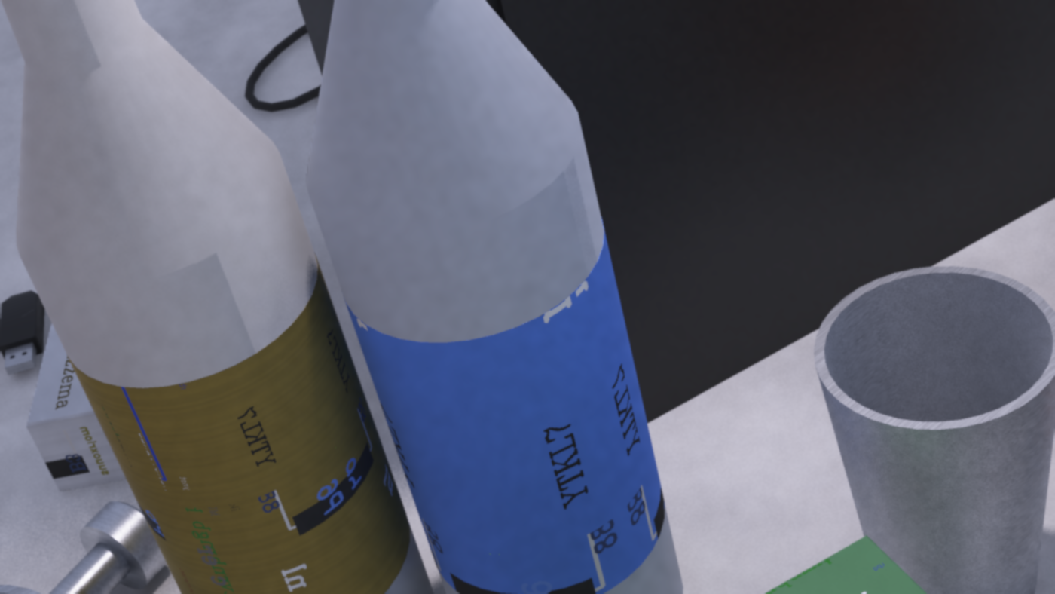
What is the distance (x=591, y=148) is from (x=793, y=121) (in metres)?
0.08

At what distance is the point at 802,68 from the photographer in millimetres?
619

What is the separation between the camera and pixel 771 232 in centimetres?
65.0

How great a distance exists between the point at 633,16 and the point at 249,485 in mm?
189

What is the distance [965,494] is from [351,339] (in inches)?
11.90

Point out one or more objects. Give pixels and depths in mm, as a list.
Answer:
- cup (949, 473): 505 mm

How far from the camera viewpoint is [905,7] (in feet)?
2.06

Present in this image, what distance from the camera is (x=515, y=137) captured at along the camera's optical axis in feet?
1.52

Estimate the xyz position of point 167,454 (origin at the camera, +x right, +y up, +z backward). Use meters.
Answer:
(-0.101, -0.044, -0.514)

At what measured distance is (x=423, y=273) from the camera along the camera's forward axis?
471 millimetres

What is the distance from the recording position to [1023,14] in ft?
2.16

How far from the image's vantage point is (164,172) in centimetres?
46.9

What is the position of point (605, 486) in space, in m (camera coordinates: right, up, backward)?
(0.023, -0.055, -0.533)

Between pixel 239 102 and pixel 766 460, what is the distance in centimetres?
38.0

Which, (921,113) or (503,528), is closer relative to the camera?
(503,528)

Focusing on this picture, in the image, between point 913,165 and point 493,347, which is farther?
point 913,165

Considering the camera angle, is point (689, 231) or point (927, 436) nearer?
point (927, 436)

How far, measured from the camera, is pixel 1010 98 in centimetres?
67.7
